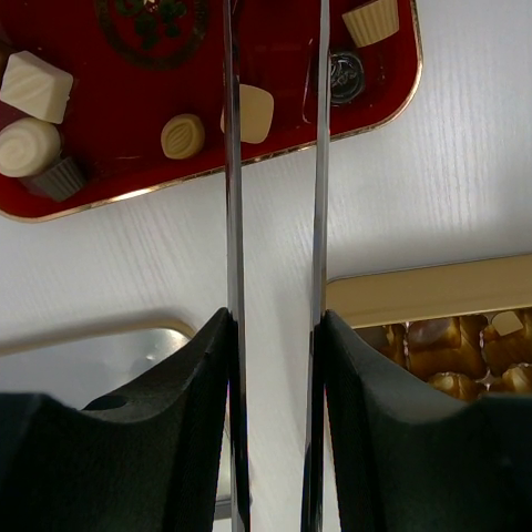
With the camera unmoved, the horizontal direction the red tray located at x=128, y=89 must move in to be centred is right.
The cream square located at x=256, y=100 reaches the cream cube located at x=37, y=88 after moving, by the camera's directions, 0.11 m to the left, 0.00 m up and 0.01 m back.
